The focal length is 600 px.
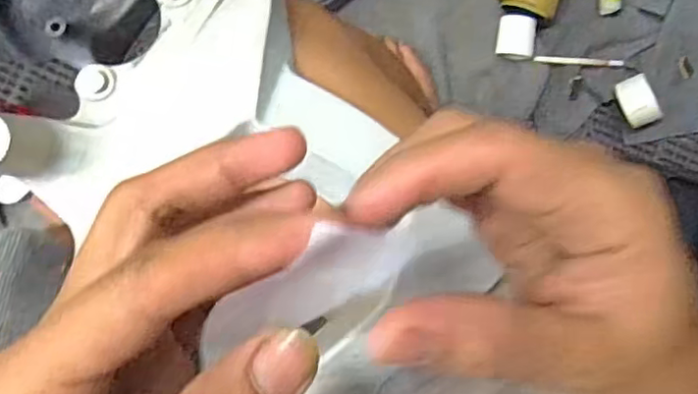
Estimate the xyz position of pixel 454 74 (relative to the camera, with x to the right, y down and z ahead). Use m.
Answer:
(0.142, -0.164, 0.774)

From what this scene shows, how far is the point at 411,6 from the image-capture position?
0.786m

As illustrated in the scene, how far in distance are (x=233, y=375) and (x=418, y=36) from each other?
69.5 centimetres

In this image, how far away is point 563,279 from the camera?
0.162 meters

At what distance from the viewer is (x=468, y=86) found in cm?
77.2

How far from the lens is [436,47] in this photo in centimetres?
77.9

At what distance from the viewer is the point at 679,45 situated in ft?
2.340

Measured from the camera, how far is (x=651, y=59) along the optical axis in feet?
2.368

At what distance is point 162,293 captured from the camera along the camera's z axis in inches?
5.59

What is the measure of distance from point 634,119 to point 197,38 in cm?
57.1

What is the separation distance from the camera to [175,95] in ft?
1.013

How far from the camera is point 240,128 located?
302mm

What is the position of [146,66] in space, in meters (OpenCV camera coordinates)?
(-0.099, -0.067, 0.314)

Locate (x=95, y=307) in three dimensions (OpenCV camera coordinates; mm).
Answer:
(-53, 22, 143)
